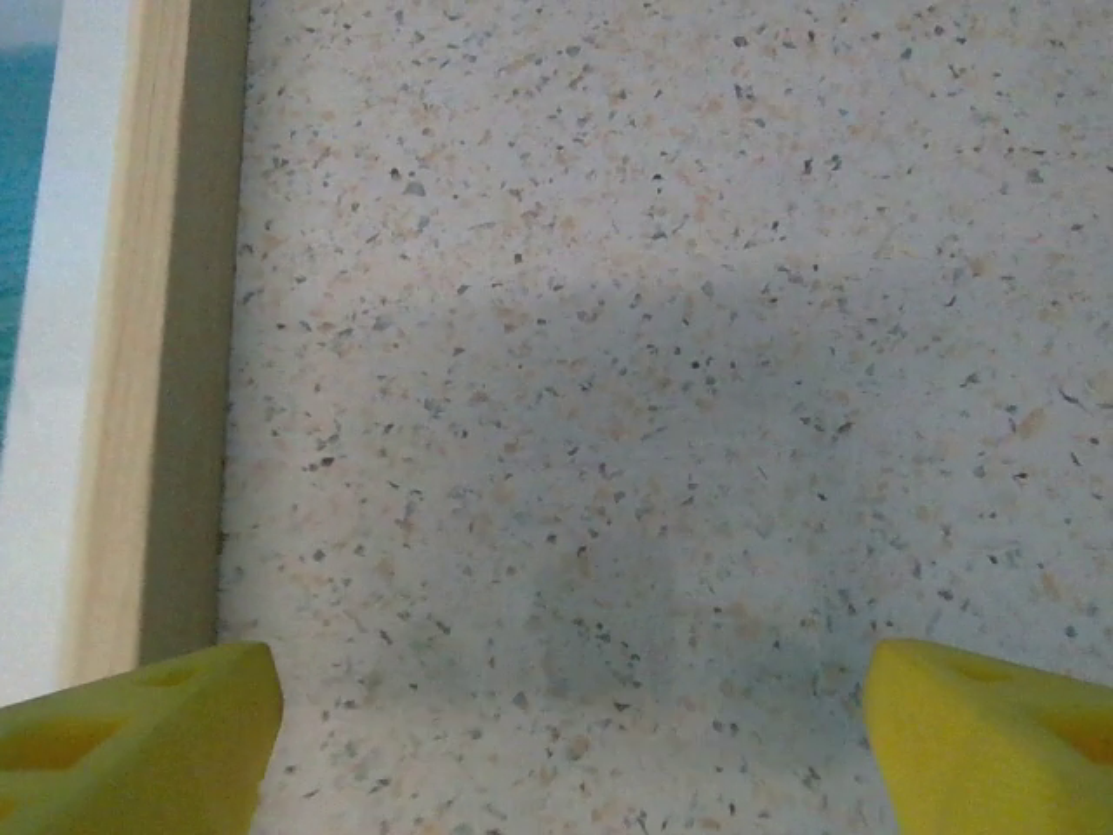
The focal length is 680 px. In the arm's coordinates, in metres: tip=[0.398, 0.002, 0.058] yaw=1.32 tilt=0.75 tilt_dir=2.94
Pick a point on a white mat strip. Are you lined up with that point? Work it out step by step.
White mat strip: at (70, 348)
Spot straight below the gripper: (577, 661)
Offset right in the picture ≈ -0.119 m
Offset up in the picture ≈ 0.070 m
Picture right, in the arm's axes = (cos(yaw), sin(yaw)) = (cos(1.32), sin(1.32)) = (0.248, 0.969)
Picture up, in the arm's axes = (-sin(yaw), cos(yaw)) = (-0.969, 0.248)
Move = offset right * picture right + offset up * picture up = -0.119 * (0.248, 0.969) + 0.070 * (-0.969, 0.248) = (-0.097, -0.098) m
Target = tip + move = (0.398, 0.002) + (-0.097, -0.098) = (0.301, -0.096) m
Length of the move = sqrt((-0.097)^2 + (-0.098)^2) = 0.138 m
Lined up (within 0.02 m)? 0.138 >= 0.02, so no
